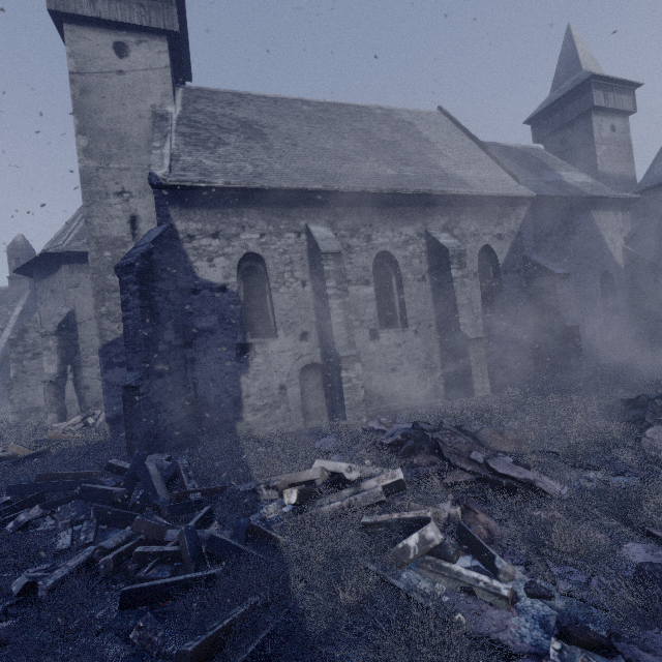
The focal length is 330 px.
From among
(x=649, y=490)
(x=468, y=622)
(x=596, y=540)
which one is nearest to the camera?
(x=468, y=622)

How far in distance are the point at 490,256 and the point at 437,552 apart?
11614 mm

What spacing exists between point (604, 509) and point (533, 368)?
32.4ft

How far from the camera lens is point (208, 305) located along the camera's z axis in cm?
930

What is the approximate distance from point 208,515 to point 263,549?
4.26 feet

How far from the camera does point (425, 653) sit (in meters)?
2.44

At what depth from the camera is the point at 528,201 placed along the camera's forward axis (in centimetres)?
1313

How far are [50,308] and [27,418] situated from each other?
501cm

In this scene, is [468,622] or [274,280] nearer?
[468,622]

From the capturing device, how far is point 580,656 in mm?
2543

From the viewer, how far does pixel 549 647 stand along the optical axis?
2.73 metres

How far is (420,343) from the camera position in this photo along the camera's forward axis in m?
11.4

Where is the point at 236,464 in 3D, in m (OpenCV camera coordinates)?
(-1.93, 2.73, 6.73)

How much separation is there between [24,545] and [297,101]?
16483mm

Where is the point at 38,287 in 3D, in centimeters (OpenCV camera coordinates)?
(-1349, -203, 1528)

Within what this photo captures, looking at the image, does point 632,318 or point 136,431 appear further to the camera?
point 632,318

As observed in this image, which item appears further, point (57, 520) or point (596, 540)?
point (57, 520)

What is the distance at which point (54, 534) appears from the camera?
533cm

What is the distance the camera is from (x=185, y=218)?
9203 millimetres

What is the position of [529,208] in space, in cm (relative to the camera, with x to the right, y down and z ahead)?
(786, -487, 1314)

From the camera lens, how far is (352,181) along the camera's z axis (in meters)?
10.8

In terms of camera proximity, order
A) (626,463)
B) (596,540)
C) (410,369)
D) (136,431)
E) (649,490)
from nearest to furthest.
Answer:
(596,540) < (649,490) < (626,463) < (136,431) < (410,369)

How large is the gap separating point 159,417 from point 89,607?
485 cm
